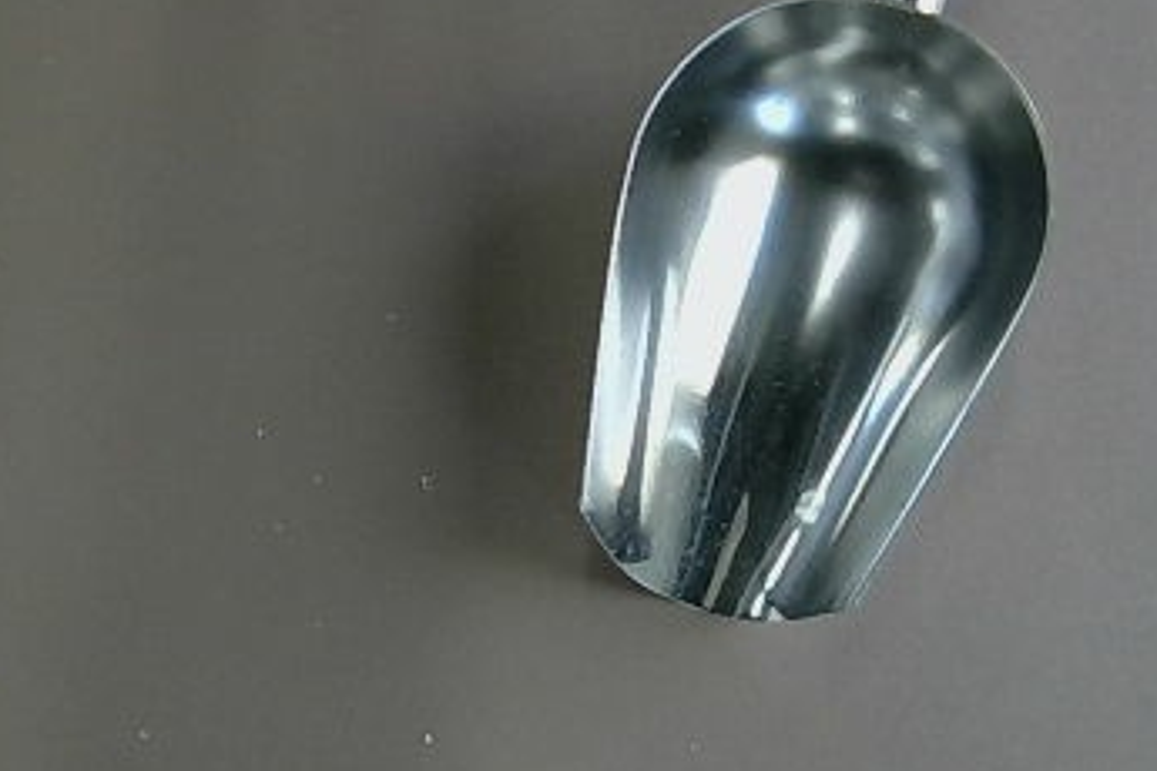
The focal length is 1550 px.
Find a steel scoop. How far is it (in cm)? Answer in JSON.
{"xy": [819, 353], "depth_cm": 37.0}
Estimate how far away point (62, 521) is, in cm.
38.8
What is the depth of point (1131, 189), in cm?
39.1
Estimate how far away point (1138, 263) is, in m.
0.389
